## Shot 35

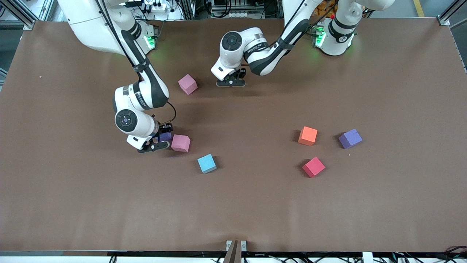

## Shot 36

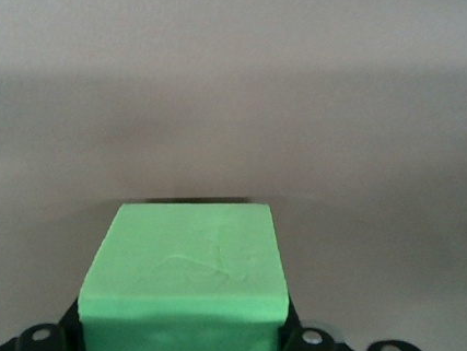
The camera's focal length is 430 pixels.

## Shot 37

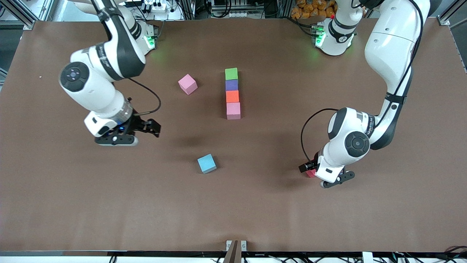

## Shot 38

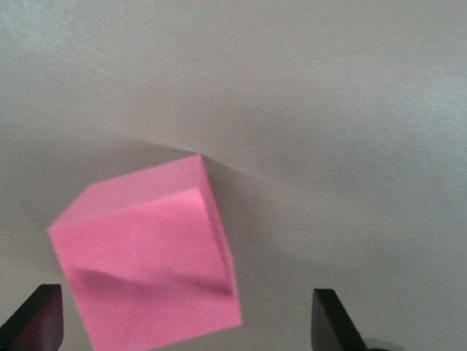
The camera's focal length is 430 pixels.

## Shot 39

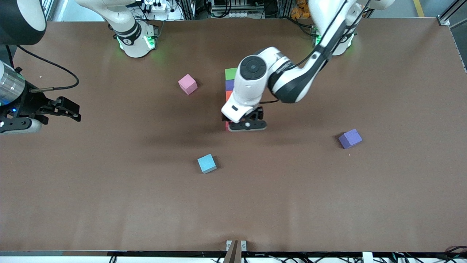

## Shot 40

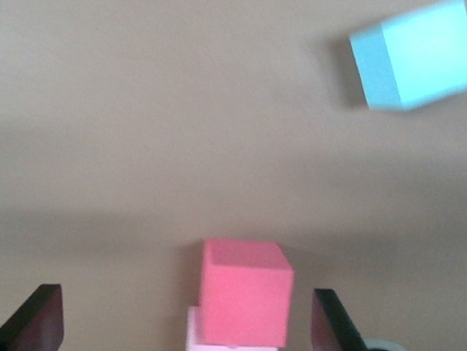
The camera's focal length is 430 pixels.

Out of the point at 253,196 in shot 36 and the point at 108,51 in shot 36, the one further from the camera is the point at 253,196 in shot 36.
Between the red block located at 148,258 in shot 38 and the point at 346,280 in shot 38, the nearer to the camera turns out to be the red block located at 148,258 in shot 38.
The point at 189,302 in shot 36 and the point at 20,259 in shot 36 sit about 10.9 centimeters from each other.
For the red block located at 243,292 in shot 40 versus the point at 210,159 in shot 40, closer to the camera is the red block located at 243,292 in shot 40.
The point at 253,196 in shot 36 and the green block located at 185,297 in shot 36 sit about 7.3 centimeters from each other.
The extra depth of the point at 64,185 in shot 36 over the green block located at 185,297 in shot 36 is 5.7 centimeters.
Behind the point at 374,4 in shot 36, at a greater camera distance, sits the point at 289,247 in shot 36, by 3.9 centimeters.
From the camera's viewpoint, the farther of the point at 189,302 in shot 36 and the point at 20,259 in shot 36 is the point at 20,259 in shot 36.
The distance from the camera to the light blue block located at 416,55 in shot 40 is 28.6 centimeters.
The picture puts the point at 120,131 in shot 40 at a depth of 32.8 centimeters.
